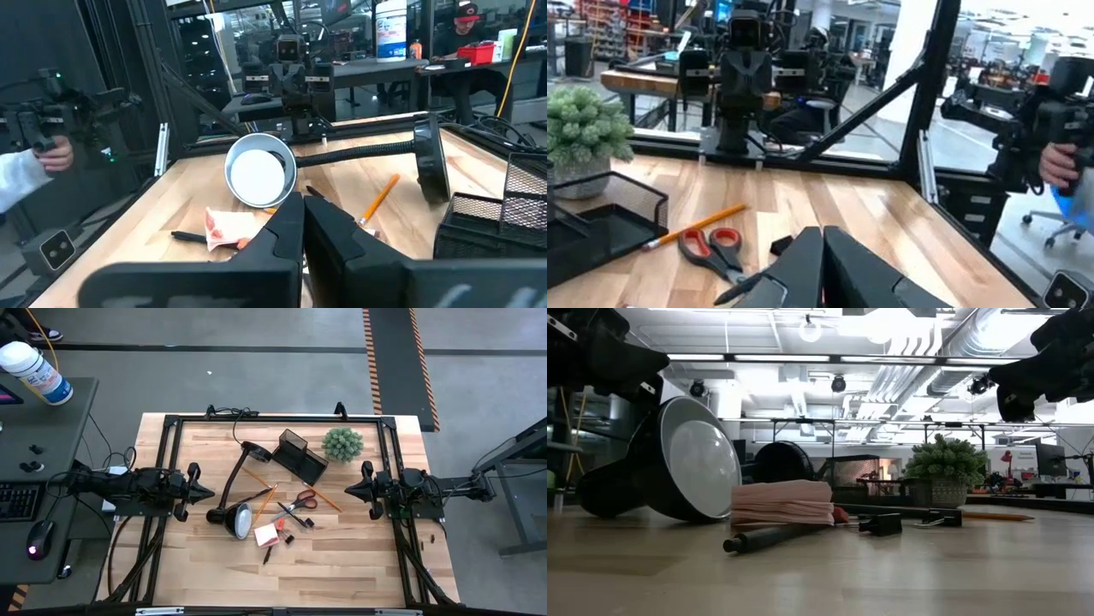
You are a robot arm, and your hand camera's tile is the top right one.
- The surface at (672, 197) is how far from the camera in metres? Reply in plain English.
- I'd say 0.55 meters.
- Compare the depth of the surface at (1024, 210) and the scissors near (707, 248); which is closer to the camera? Reply in plain English.
- The scissors near (707, 248), it seems.
- Report the depth value at the surface at (589, 276). (Unit: metres) Reply in plain English.
- 0.35 meters or so.
- i need the depth for the surface at (993, 275)
(Unit: metres) Reply in plain English.
- It's roughly 0.50 meters from the lens.
- What's the range from the camera to the surface at (1058, 28) in metres? Reply in plain English.
- Its depth is about 4.87 meters.
- I'm wondering how far the surface at (993, 275) is from the scissors near (707, 248). (Unit: metres) Reply in plain English.
- ~0.36 meters
- How far off is the surface at (1057, 2) from whoever took this picture in metres? Reply in plain English.
- About 4.79 meters.
